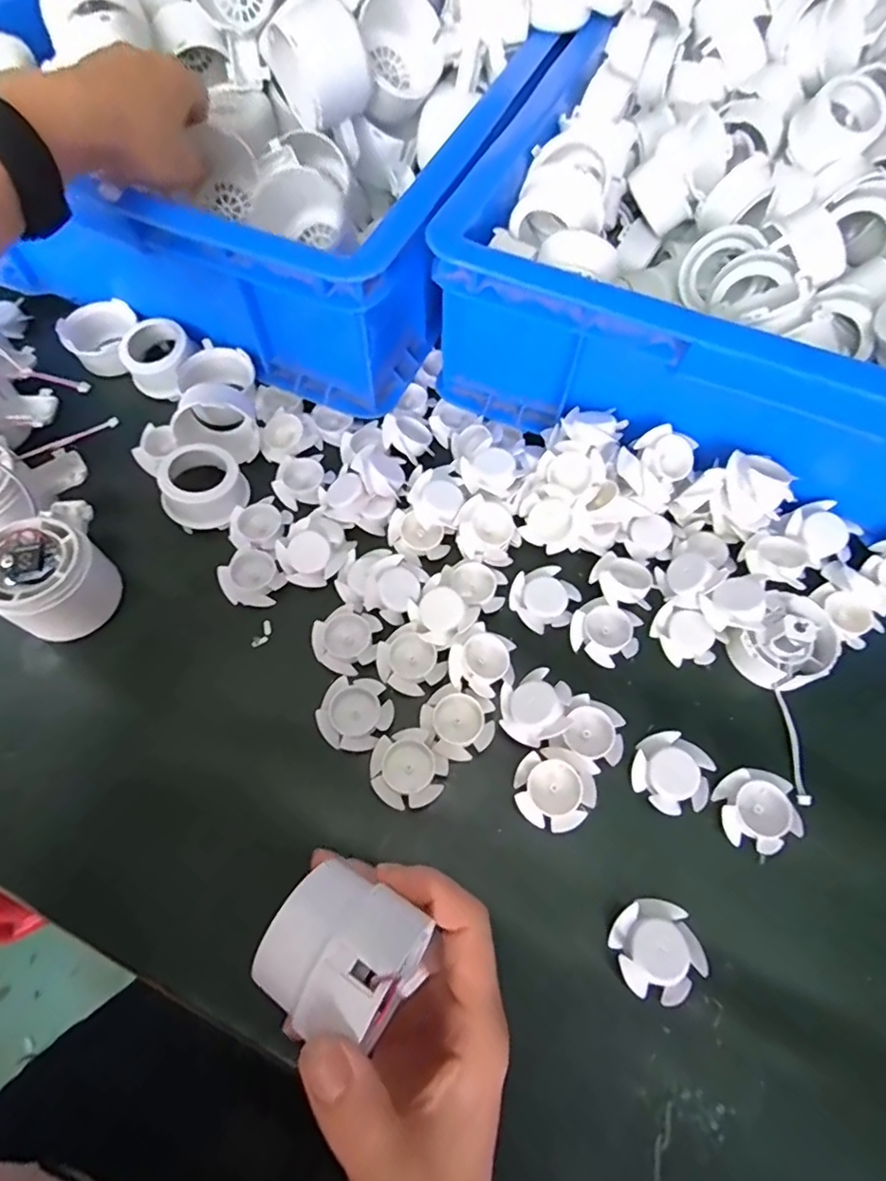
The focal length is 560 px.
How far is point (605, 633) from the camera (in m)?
0.332
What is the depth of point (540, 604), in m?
0.343
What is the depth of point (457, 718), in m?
0.309
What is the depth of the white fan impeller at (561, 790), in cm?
29.6
